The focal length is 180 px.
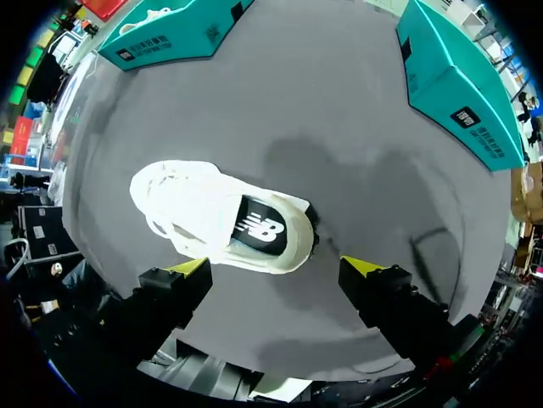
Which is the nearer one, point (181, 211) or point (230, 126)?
point (181, 211)

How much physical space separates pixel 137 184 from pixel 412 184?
0.439 metres

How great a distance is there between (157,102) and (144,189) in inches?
8.46

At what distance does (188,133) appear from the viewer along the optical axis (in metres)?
0.273

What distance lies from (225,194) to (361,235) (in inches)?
7.90

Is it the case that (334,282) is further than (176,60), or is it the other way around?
(176,60)

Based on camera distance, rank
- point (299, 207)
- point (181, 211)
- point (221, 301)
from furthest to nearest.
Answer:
point (221, 301) > point (299, 207) > point (181, 211)

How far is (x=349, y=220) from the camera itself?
0.247 metres

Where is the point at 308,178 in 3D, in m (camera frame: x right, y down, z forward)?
(0.047, -0.025, 0.254)

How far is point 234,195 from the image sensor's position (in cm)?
17.6

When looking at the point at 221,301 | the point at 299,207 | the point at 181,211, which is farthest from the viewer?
the point at 221,301

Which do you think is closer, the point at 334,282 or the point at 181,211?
the point at 181,211

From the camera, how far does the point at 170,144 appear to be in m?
0.276

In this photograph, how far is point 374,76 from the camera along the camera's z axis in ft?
0.800

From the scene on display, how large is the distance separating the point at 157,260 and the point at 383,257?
1.320 ft

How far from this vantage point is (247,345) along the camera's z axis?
25.5 cm

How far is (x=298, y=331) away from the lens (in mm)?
248

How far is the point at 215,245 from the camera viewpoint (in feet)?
0.595

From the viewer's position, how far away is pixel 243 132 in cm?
26.4

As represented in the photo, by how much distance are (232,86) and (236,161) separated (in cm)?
13.9

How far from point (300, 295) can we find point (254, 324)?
0.334 ft

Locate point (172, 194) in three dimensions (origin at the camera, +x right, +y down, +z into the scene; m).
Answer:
(-0.119, -0.002, 0.184)

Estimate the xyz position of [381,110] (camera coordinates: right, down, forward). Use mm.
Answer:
(181, -145, 243)
